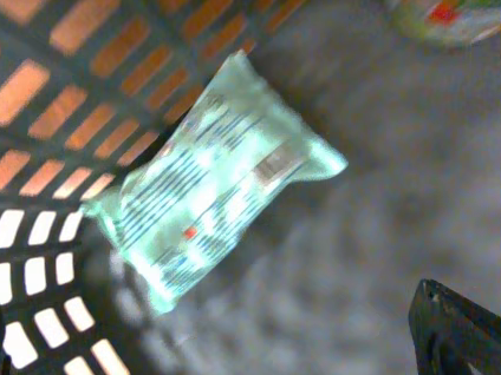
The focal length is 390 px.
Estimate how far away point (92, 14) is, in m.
0.128
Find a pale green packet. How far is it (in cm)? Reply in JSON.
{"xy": [209, 181], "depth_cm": 19.6}
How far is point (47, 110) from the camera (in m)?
0.149
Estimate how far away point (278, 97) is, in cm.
22.3
